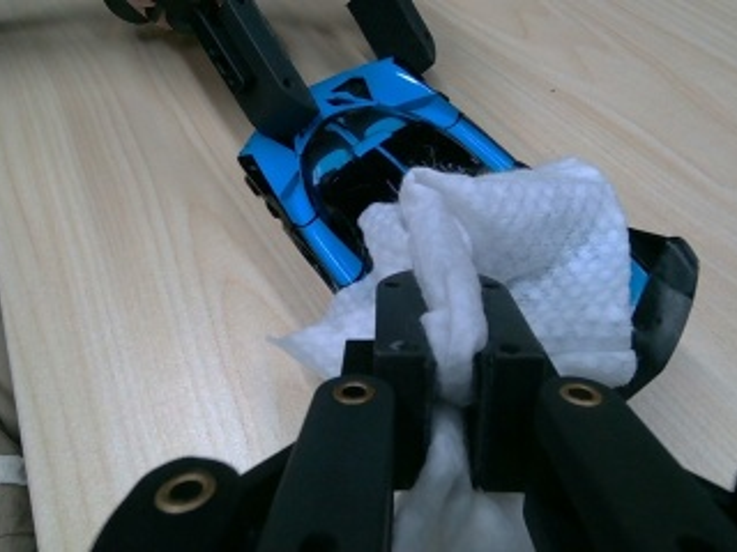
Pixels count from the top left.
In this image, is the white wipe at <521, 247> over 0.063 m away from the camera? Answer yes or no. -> Yes
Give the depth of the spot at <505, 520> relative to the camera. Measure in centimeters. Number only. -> 8.0
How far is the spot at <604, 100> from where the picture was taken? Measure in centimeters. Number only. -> 19.8
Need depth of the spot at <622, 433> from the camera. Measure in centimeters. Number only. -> 5.9
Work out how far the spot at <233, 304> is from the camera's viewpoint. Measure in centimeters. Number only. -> 15.8
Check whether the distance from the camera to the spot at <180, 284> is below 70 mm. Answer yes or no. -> No
